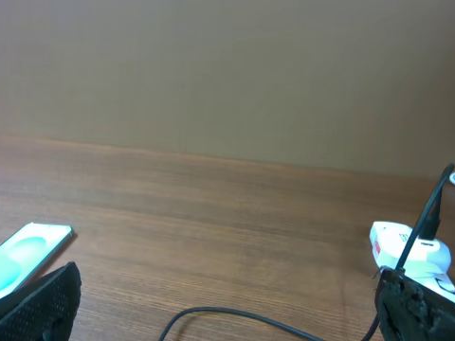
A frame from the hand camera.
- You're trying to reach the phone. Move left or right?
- Left.
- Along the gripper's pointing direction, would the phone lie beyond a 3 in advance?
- Yes.
